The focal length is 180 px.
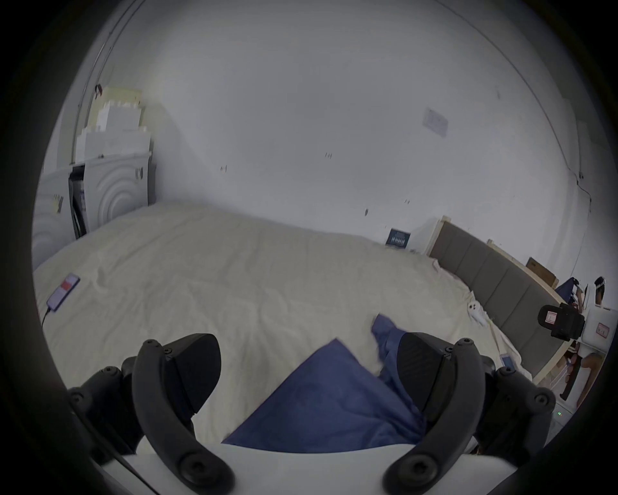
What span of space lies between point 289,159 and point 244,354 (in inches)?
40.83

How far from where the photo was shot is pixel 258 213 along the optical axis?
1164 mm

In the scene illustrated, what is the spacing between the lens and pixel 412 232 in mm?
1235

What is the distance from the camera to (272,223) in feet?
3.459

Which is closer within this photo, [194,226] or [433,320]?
[433,320]

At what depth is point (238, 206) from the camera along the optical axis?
45.02 inches

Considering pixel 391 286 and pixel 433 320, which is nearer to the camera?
pixel 433 320

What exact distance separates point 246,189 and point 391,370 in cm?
117.4

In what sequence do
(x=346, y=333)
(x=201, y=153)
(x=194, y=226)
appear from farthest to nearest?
(x=201, y=153)
(x=194, y=226)
(x=346, y=333)

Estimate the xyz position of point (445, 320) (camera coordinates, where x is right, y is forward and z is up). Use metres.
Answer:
(0.534, 0.549, -0.283)

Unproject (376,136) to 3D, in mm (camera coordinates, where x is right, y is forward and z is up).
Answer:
(420, 957, 701)

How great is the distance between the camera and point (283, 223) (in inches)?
47.03

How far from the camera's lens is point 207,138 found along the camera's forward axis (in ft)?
3.079

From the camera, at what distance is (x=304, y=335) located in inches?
16.38

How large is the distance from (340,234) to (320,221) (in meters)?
0.153

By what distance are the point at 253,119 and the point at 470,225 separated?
6.170 feet

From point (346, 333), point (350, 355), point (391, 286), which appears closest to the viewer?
point (350, 355)

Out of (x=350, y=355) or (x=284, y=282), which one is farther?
(x=284, y=282)

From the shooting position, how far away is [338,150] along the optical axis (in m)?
1.004

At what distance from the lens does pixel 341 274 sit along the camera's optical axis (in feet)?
2.349

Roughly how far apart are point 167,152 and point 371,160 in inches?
56.73

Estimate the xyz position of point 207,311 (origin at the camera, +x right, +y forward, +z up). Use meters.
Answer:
(-0.256, 0.393, -0.159)

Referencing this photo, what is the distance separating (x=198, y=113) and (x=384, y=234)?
1.562 meters
